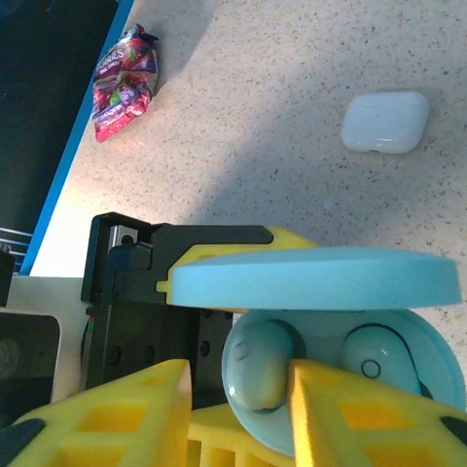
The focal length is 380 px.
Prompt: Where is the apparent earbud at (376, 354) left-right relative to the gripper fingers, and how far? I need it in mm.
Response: 29 mm right.

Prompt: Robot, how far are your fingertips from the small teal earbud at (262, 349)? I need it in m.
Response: Approximately 0.009 m.

